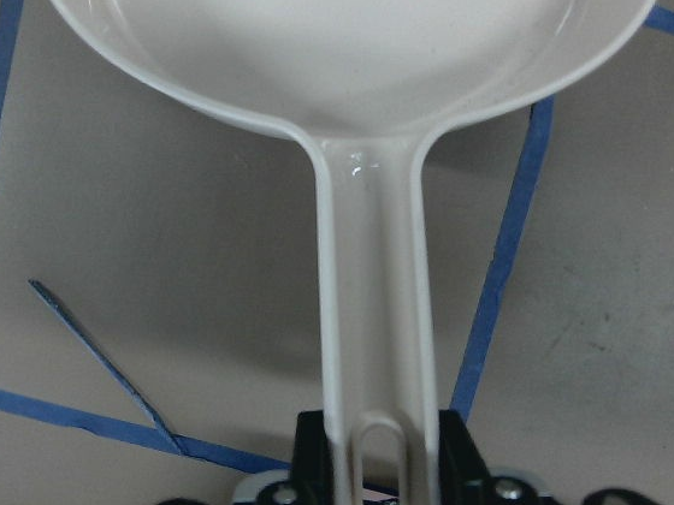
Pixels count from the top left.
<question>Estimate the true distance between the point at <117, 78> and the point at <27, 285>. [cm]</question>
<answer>10.3 cm</answer>
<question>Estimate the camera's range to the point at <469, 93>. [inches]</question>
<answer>8.5 in</answer>
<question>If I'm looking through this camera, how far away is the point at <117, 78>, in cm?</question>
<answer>24.6 cm</answer>
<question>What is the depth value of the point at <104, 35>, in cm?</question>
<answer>18.1 cm</answer>
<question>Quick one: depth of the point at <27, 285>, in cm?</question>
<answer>25.5 cm</answer>
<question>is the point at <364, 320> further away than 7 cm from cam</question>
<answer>yes</answer>
